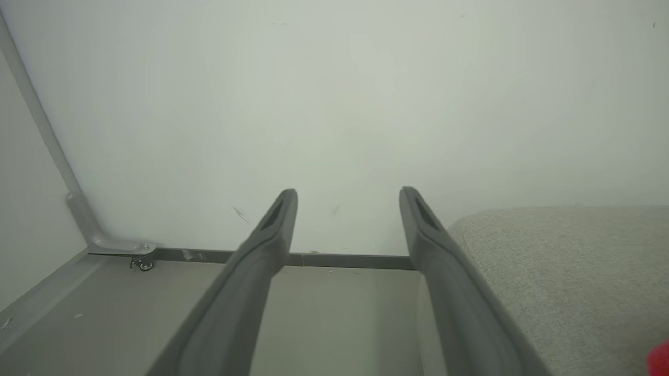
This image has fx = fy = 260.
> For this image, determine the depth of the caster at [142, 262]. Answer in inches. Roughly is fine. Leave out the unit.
31
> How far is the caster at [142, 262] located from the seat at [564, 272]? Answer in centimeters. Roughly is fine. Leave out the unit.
98
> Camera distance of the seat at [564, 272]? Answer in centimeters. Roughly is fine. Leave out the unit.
25
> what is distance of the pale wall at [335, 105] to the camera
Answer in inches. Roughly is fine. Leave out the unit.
22
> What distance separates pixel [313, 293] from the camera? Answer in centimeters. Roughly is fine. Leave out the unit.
71
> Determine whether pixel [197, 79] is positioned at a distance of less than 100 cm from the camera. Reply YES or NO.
YES.
